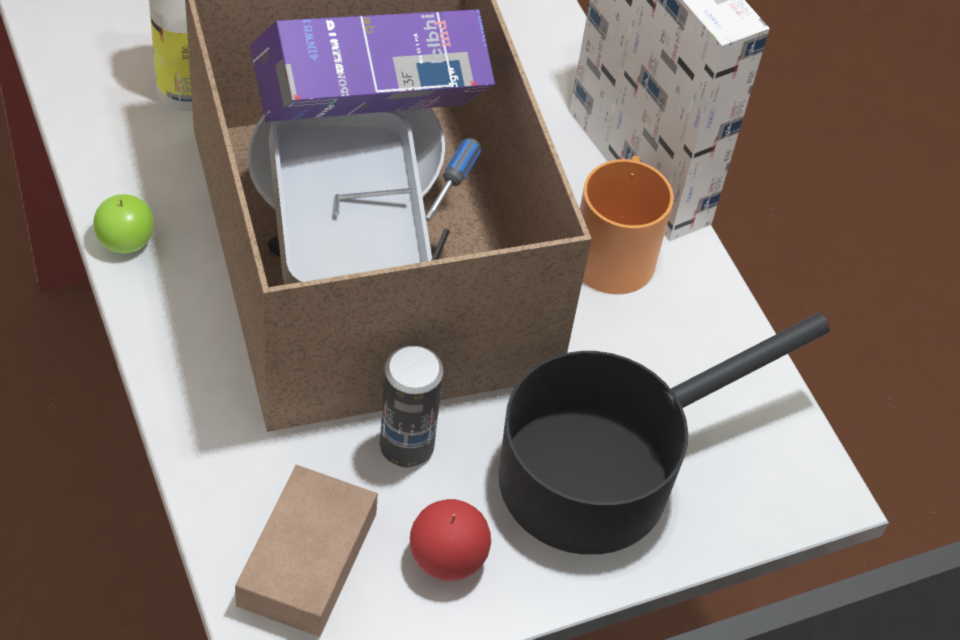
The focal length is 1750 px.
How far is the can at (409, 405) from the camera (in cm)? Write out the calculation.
Real size ≈ 5.1 cm
Edges: (382, 404), (438, 408)
Apparent size = sqrt((438 - 382)^2 + (408 - 404)^2) = 56 px
Distance from the camera = focal length * real size / apparent size = 1750 * 5.1 / 56 = 159.4 cm
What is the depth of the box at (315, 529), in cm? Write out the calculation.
Real size ≈ 14.2 cm
Edges: (274, 619), (338, 479)
Apparent size = sqrt((338 - 274)^2 + (619 - 479)^2) = 154 px
Distance from the camera = focal length * real size / apparent size = 1750 * 14.2 / 154 = 161.4 cm
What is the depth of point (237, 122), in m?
1.911
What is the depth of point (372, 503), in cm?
160.3
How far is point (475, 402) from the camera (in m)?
1.728
